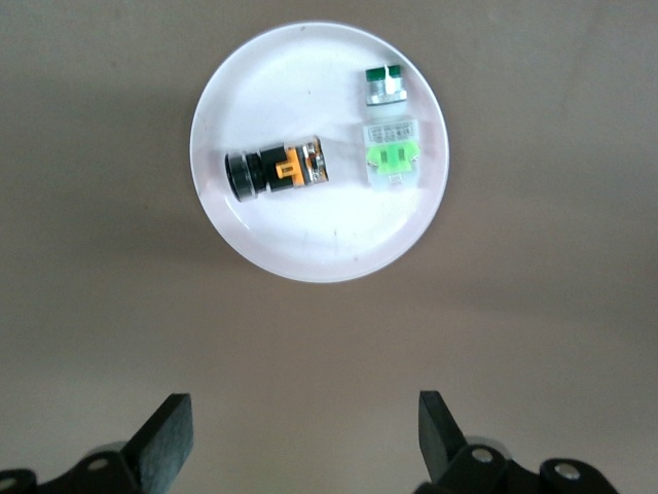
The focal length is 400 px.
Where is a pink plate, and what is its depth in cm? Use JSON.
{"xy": [307, 247], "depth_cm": 32.8}
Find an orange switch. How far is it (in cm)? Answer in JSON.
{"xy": [276, 169], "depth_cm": 26.9}
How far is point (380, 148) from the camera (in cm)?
26.8
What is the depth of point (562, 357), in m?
0.372
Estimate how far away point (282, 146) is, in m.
0.268
